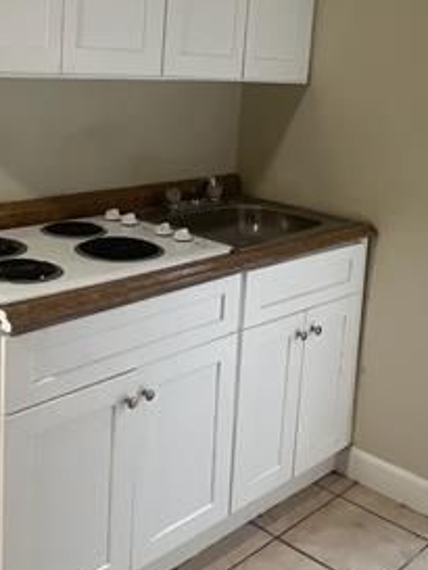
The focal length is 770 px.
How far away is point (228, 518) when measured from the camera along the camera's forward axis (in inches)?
98.2

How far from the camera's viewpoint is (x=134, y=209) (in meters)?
2.64

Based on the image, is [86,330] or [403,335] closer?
[86,330]

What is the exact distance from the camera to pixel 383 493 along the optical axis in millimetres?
2855

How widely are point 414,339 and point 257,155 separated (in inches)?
35.3

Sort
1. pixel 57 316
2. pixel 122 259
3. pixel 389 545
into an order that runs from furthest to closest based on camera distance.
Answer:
pixel 389 545, pixel 122 259, pixel 57 316

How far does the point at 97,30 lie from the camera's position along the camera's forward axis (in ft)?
6.43

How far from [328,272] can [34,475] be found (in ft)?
3.85

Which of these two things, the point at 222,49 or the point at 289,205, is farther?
the point at 289,205

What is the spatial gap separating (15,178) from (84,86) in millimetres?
376

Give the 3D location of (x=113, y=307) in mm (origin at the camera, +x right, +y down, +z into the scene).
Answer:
(-235, 49, 1836)

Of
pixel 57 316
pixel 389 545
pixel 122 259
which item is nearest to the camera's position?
pixel 57 316

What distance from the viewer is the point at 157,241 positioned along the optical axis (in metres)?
2.26

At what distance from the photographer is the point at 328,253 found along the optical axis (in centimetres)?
251

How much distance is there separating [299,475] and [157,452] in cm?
77

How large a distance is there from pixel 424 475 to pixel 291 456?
48cm

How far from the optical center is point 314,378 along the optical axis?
2624 millimetres

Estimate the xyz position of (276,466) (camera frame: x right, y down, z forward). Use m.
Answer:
(0.20, 0.57, 2.58)

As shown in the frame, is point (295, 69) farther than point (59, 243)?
Yes

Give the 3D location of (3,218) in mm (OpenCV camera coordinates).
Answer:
(-617, -198, 2247)

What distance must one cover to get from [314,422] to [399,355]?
373 millimetres

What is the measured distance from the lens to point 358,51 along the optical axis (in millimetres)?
2589

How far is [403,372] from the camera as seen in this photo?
2725 mm
